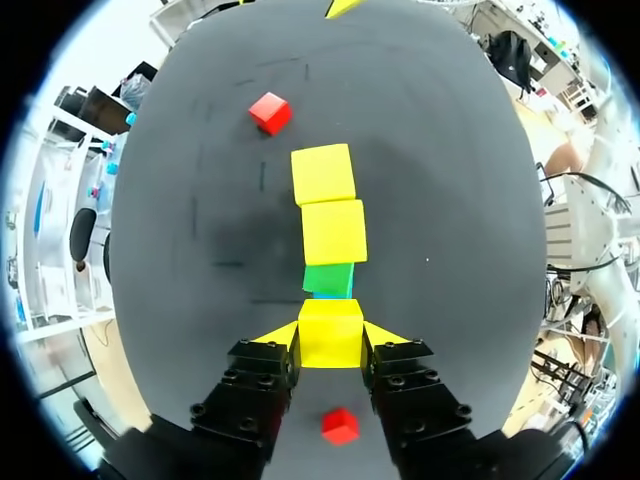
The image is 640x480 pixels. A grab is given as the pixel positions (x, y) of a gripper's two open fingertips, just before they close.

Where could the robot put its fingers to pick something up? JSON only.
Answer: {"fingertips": [[289, 220], [372, 205]]}

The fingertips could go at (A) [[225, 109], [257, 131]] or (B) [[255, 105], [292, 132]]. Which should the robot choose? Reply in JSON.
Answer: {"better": "B", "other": "finger_hits_object"}

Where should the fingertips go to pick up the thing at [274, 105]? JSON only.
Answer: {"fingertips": [[257, 133], [290, 106]]}

